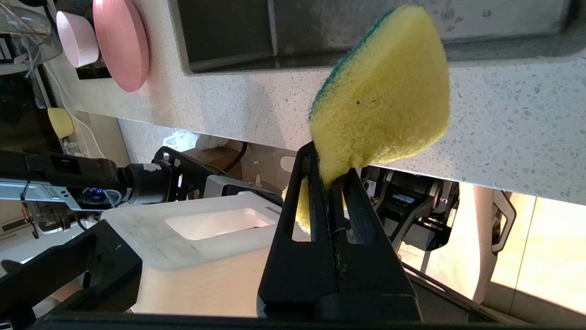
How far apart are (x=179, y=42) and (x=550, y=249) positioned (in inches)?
50.86

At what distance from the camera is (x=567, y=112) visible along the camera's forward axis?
20.3 cm

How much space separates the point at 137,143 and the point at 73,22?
2852 mm

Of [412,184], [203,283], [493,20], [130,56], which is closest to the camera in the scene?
[203,283]

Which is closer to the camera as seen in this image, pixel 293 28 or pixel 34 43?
pixel 293 28

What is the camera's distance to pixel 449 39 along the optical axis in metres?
0.411

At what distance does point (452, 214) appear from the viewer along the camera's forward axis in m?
1.007

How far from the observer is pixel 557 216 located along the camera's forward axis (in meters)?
0.984

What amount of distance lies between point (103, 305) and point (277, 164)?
1.617m

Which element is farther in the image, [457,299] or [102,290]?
[457,299]

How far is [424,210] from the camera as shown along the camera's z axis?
3.391 ft

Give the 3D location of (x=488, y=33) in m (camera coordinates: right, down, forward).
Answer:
(0.254, -0.171, 0.383)

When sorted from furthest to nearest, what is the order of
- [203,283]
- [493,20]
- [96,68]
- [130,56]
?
[96,68], [130,56], [493,20], [203,283]

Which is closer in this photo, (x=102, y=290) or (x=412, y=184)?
(x=102, y=290)

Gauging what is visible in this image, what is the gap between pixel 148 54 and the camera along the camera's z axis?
56.3cm

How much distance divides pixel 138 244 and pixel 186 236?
0.317 feet

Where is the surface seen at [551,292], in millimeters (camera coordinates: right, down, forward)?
(897, 445, 1023)

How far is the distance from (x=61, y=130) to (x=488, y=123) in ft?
4.795

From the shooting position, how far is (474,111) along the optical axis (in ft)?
0.789

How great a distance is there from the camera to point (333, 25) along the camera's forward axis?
52.9cm

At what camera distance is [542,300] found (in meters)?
1.042

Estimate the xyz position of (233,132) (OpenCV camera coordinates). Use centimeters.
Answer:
(-9.6, -5.1, 46.8)

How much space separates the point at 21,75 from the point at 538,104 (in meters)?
1.545
